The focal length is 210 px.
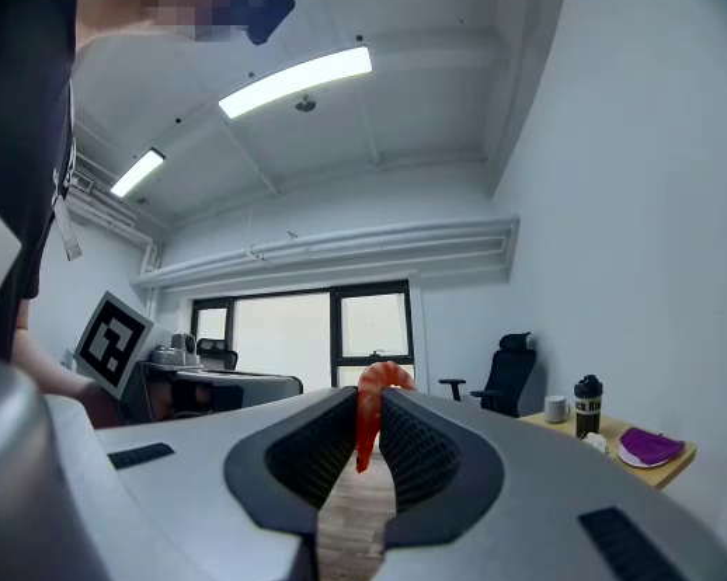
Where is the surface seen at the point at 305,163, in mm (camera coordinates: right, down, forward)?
(-780, -1677, 2508)

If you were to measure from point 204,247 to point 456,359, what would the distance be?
12.536 ft

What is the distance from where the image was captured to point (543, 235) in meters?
1.256

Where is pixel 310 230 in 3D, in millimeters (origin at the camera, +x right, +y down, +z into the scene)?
(-642, -724, 2485)

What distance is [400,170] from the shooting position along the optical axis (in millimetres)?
2428

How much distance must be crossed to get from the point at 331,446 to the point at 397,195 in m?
2.593

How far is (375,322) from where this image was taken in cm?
251.8

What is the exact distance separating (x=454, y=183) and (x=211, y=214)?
12.113 feet

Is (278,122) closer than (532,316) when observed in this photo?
No

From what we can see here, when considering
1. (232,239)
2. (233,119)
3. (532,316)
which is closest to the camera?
(532,316)

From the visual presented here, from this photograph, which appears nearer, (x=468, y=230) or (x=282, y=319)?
(x=468, y=230)

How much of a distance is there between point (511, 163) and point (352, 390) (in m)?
2.268

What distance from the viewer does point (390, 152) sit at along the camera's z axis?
241.0 centimetres

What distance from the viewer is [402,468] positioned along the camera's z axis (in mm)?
80

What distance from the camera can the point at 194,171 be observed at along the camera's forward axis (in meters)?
2.313

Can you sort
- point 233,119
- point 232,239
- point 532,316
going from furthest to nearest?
point 232,239, point 233,119, point 532,316

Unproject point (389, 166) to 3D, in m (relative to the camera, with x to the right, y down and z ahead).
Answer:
(0.321, -1.582, 2.444)

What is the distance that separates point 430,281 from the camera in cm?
217.0

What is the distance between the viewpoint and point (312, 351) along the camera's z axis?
2592 millimetres

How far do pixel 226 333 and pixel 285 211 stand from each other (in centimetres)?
202.1

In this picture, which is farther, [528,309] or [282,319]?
[282,319]

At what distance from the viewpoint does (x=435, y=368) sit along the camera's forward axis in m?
1.961

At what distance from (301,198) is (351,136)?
1019 millimetres
